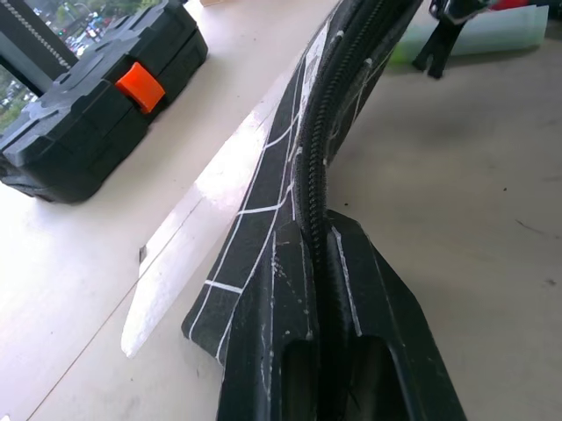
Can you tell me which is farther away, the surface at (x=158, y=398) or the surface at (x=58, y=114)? That's the surface at (x=58, y=114).
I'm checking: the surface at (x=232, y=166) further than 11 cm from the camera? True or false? True.
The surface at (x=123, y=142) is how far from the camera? Close to 32.1 cm.
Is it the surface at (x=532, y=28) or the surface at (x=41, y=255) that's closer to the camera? The surface at (x=532, y=28) is closer to the camera.
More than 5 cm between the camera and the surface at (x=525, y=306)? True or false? True.
